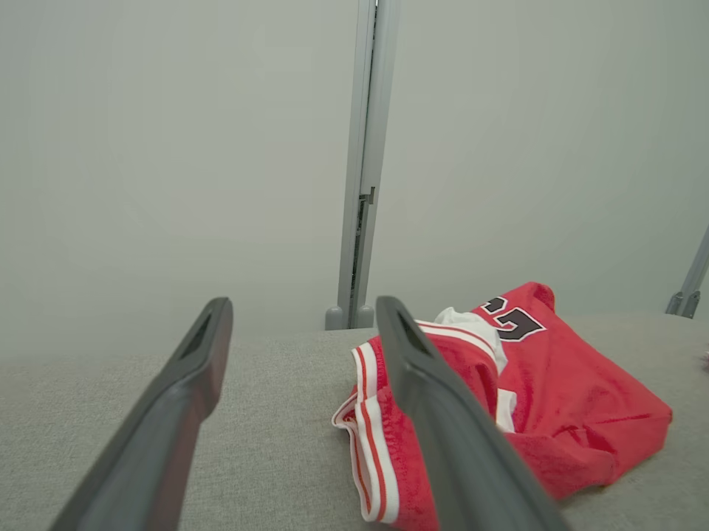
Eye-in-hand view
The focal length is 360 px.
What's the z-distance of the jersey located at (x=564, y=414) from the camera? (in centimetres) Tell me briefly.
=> 27.6 cm from the camera.
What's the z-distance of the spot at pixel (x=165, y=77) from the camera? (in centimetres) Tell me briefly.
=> 56.5 cm from the camera.
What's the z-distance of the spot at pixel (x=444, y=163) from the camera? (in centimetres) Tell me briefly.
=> 75.9 cm from the camera.
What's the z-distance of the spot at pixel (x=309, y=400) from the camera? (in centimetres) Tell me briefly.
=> 31.4 cm from the camera.
